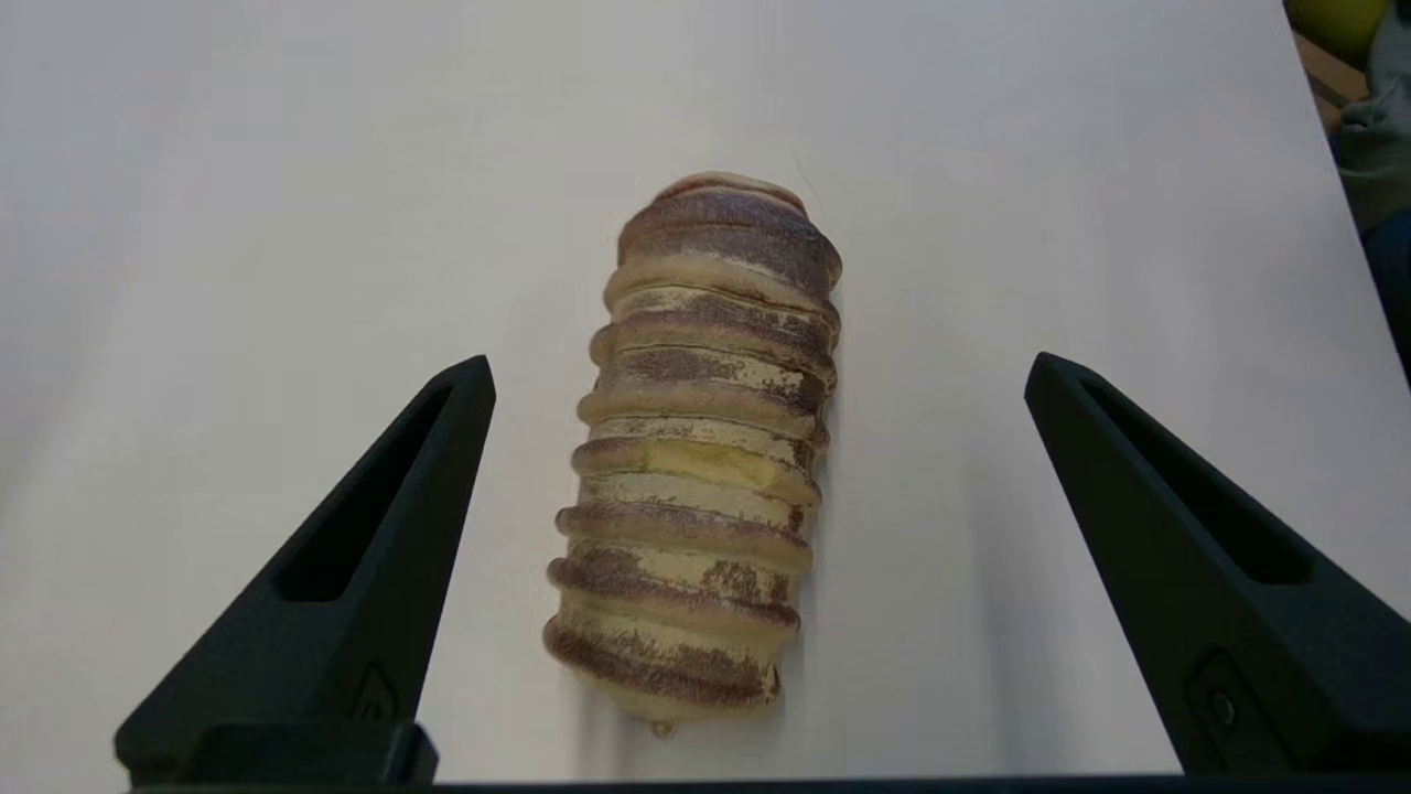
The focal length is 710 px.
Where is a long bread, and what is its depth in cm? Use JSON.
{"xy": [695, 462], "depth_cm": 16.7}
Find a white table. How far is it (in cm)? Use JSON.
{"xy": [219, 220], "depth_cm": 24.5}
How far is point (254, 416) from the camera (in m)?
0.219
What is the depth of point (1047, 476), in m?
0.211
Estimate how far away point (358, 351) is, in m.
0.226
